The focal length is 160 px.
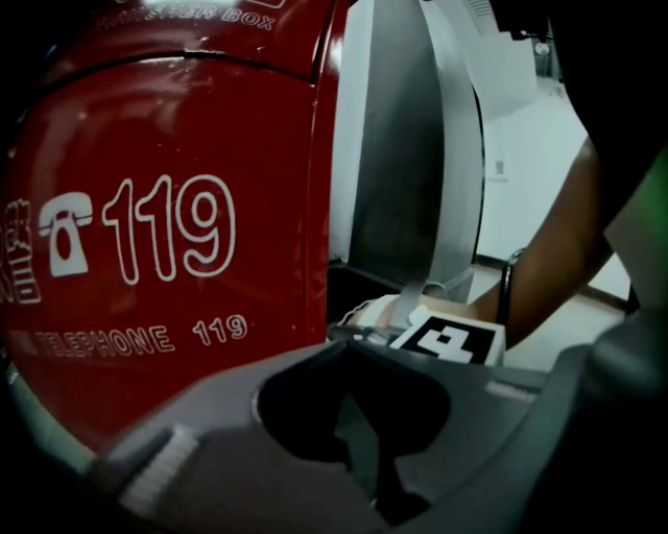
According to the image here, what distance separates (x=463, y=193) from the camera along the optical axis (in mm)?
259

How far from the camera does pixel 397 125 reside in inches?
9.52

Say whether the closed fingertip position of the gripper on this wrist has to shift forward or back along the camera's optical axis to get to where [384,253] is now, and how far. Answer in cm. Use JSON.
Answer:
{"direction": "forward", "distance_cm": 20.2}

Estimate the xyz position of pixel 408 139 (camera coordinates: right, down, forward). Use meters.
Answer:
(0.127, -0.235, 0.232)

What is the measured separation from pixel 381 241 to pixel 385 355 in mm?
269

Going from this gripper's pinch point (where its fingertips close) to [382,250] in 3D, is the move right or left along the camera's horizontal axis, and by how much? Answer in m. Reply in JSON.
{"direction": "right", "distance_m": 0.080}

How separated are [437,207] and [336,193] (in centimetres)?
23.0

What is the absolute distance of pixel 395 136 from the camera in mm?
251

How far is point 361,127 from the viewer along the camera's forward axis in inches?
12.57

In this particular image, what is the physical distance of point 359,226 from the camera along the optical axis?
36.7 centimetres

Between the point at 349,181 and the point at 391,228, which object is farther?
the point at 349,181

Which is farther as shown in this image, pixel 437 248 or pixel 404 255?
pixel 404 255

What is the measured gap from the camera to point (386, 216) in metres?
0.299

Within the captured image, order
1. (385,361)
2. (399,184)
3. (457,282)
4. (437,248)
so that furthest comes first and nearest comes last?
1. (457,282)
2. (399,184)
3. (437,248)
4. (385,361)

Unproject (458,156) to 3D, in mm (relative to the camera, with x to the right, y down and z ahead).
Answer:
(227, -208, 222)

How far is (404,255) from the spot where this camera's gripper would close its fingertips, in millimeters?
210

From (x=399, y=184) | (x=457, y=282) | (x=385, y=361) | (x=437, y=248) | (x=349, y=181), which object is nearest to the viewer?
(x=385, y=361)

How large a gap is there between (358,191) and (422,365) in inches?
14.77

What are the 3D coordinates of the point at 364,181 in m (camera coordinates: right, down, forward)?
(0.057, -0.194, 0.338)

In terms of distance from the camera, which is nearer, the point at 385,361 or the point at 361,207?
the point at 385,361

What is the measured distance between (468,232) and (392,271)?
0.228 meters

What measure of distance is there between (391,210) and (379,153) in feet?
0.440

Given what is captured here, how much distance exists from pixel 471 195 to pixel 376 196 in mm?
239

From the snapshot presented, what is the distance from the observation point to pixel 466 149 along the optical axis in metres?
0.243

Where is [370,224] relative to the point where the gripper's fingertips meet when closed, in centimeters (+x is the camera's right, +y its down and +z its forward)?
(5.8, -14.3, 22.9)

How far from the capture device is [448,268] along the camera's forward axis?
10.97 inches

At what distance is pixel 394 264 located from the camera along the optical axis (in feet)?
0.968
